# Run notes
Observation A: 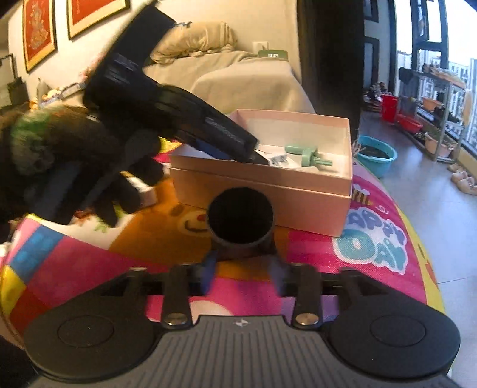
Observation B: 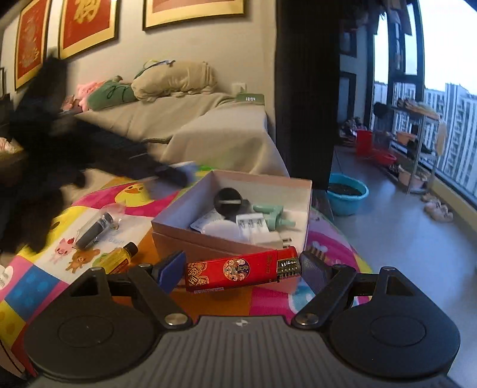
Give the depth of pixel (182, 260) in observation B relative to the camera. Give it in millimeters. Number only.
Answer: 121
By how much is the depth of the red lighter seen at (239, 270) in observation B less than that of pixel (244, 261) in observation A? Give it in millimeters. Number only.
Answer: 80
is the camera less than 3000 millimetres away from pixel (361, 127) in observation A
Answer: yes
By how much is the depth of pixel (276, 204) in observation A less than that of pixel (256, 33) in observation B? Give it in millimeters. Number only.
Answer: 823
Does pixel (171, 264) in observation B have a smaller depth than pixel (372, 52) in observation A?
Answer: yes
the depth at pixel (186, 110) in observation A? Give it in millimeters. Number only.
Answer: 129
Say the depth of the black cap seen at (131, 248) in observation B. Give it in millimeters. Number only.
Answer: 292
